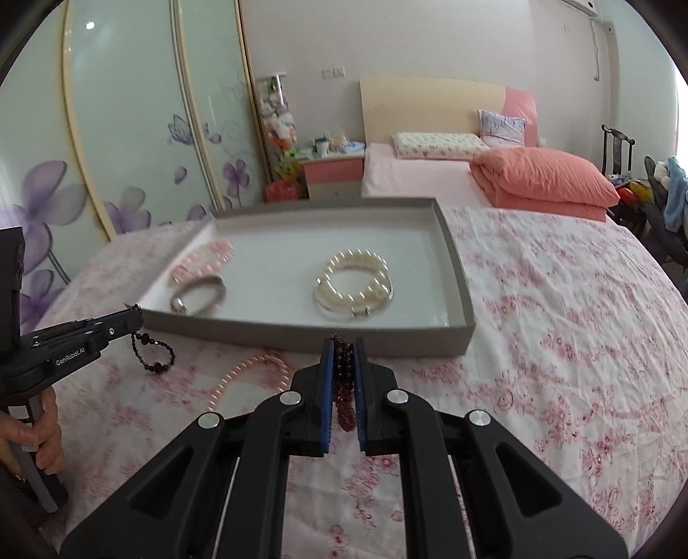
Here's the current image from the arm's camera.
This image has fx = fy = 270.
The surface at (377,282) appears at a camera distance of 0.230m.
Comparing how far the surface at (561,346) and the surface at (273,491) are from the camera, the farther is the surface at (561,346).
Comparing the surface at (277,180) with the surface at (258,102), the nearer to the camera is the surface at (258,102).
